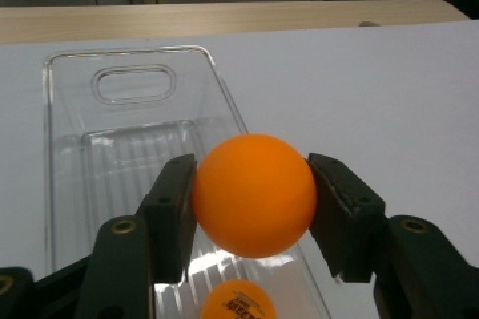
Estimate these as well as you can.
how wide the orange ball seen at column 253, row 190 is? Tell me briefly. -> Edge to edge, the orange ball seen at column 253, row 190 spans 3.5 centimetres.
